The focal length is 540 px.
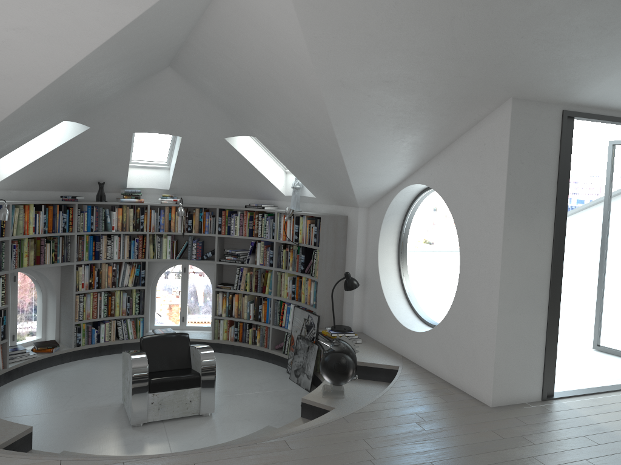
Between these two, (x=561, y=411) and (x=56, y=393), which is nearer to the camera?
(x=561, y=411)

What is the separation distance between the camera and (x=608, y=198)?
596 cm

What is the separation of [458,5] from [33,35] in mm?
2387

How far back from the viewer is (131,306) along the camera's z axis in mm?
7358

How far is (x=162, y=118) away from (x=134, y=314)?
282 cm

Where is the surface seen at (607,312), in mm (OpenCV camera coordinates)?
(13388, 4324, 24244)

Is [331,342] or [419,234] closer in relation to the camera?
[331,342]

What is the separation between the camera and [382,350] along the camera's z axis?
18.6 feet

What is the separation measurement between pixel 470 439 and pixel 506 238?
1.52 meters

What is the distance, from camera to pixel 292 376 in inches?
259

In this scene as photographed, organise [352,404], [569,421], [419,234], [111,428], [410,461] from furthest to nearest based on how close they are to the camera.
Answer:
[419,234], [111,428], [352,404], [569,421], [410,461]

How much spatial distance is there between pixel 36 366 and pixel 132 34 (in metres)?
4.87

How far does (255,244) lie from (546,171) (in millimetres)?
4130

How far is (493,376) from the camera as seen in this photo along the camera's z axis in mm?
4273

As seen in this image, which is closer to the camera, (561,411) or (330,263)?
(561,411)

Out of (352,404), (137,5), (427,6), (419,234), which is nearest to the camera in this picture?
(137,5)

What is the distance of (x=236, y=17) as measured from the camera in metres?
3.52

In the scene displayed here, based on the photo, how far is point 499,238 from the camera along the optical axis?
4.25 meters

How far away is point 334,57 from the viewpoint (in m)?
3.43

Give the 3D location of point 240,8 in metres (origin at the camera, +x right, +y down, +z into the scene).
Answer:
(-0.44, -1.30, 3.36)

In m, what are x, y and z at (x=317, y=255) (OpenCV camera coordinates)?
(0.08, 0.47, 6.49)

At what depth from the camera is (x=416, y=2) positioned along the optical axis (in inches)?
119

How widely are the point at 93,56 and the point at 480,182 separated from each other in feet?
10.1
